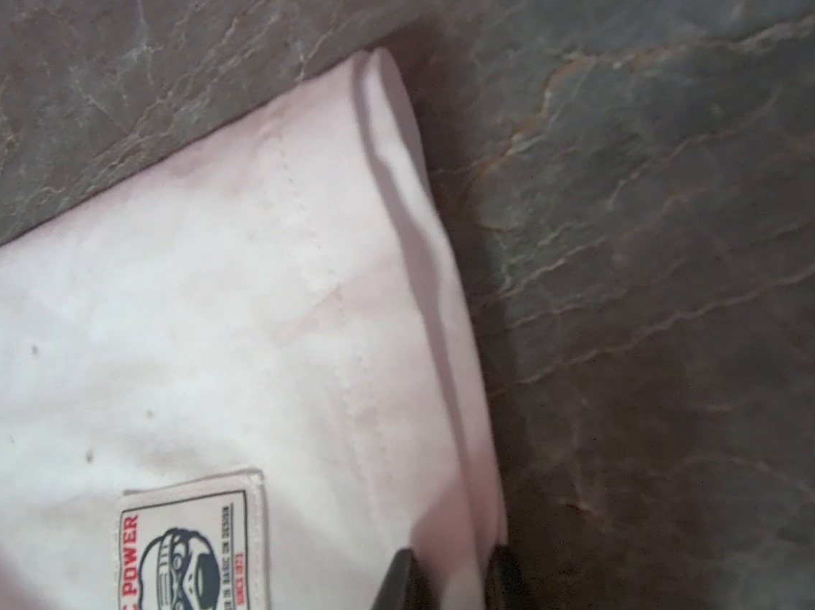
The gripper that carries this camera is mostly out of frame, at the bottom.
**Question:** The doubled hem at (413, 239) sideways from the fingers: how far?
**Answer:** Left 0.005 m.

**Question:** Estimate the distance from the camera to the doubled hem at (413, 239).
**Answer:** About 0.096 m.

